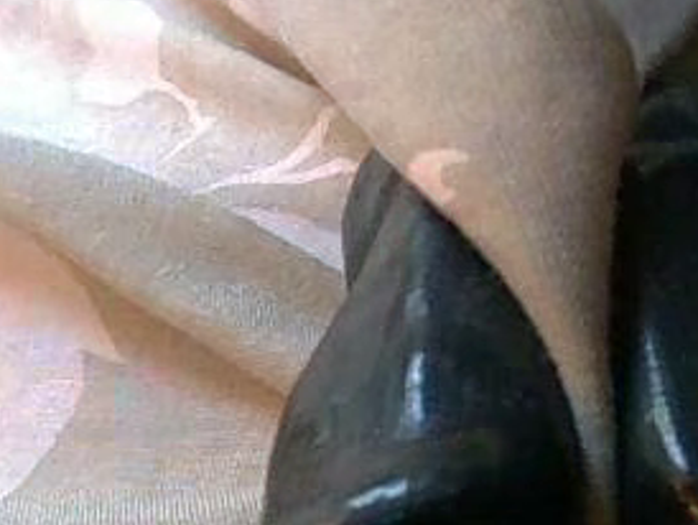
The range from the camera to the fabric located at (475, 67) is 6.5 centimetres.
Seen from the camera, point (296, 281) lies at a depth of 9.4 centimetres.
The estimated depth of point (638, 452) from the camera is 5.4 centimetres.
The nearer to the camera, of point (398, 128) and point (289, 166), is point (398, 128).
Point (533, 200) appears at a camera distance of 6.0 centimetres.
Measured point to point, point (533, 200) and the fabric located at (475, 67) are 1.1 centimetres apart.
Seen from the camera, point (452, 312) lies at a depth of 5.6 centimetres.
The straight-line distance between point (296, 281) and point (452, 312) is 3.9 centimetres.
